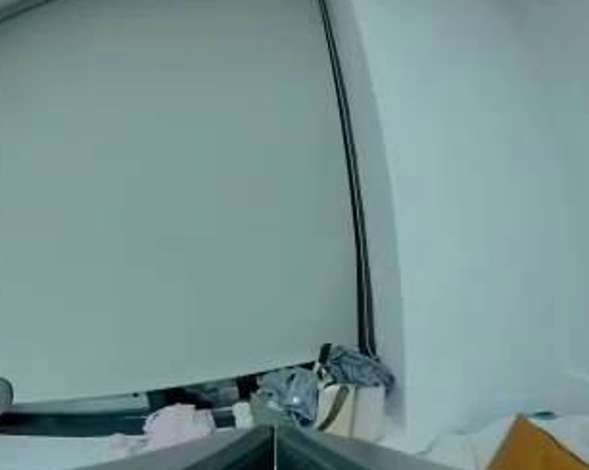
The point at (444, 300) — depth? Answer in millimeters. About 895 mm.
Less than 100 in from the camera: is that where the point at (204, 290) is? Yep.
